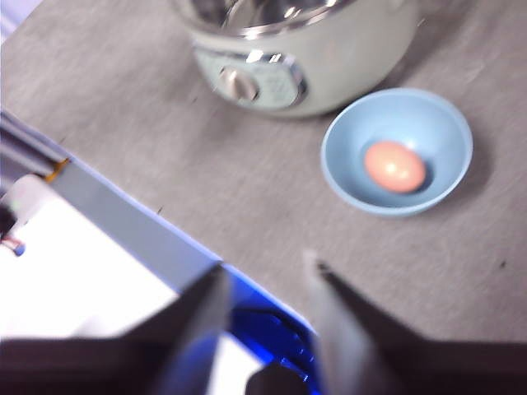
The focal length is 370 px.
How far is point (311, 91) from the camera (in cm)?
36.0
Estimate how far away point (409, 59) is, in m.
0.42
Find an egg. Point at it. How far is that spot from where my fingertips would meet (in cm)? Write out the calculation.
Where the fingertips would meet: pixel (269, 267), depth ≈ 13.4 cm
Egg: pixel (392, 164), depth ≈ 33.4 cm
Forward = object depth - fingertip depth = 33.4 - 13.4 = 20.0 cm
Right of the fingertips ≈ 11.0 cm
Down from the fingertips ≈ -5.4 cm
Total distance = √(forward² + right² + down²) = √(20.0² + 11.0² + (-5.4)²) = 23.5 cm
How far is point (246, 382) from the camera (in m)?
0.33
